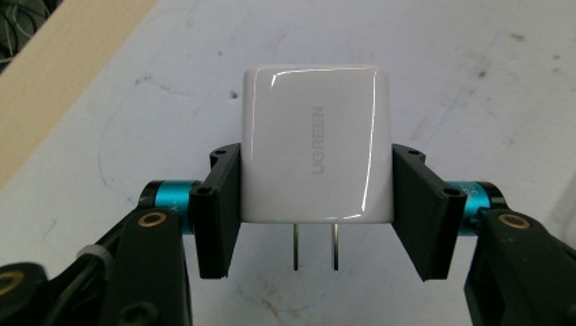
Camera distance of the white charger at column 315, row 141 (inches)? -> Depth: 3.0 inches.
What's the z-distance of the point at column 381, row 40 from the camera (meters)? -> Depth: 0.185 meters.
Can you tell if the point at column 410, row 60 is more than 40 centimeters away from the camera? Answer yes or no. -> no
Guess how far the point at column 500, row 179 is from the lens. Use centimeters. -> Close to 16.1 centimeters.
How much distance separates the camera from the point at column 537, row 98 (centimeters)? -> The depth is 16.7 centimeters.
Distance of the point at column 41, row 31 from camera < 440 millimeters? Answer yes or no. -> yes
